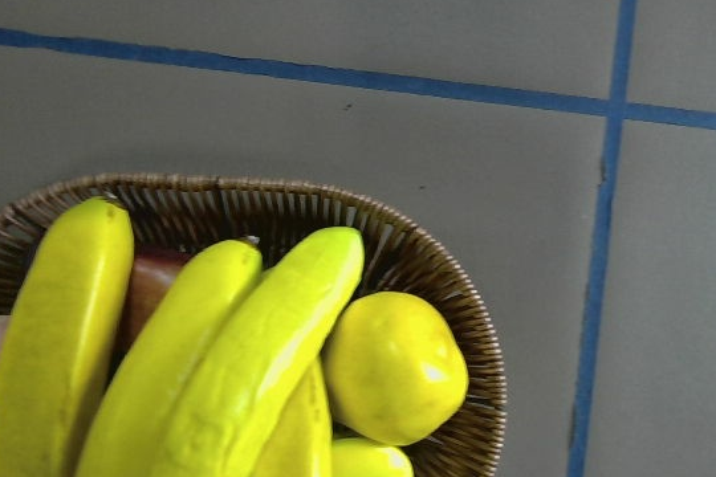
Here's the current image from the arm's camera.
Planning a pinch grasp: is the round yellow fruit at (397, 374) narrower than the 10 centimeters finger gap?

yes

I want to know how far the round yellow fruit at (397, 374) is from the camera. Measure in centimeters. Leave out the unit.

28.8

